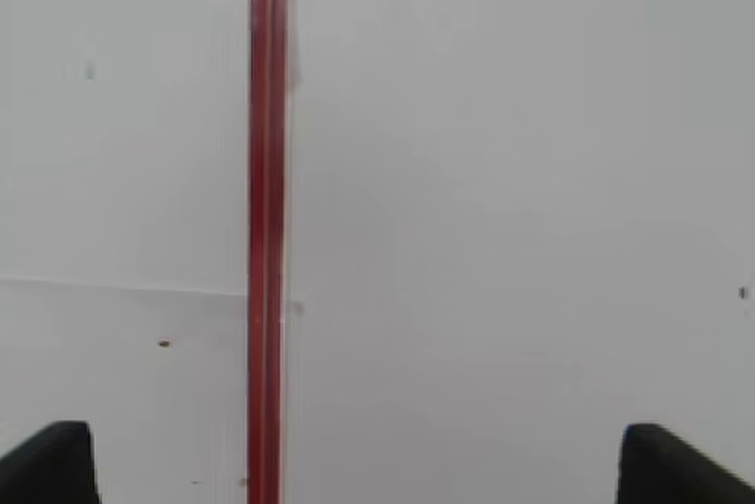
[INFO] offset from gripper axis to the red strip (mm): left: 25, up: 54
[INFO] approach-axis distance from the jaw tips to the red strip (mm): 123
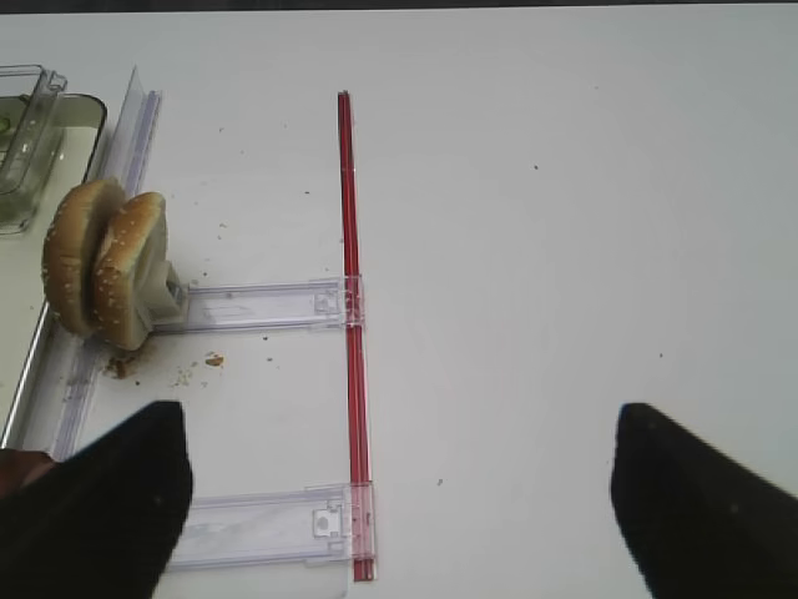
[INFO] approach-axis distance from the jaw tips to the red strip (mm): 234
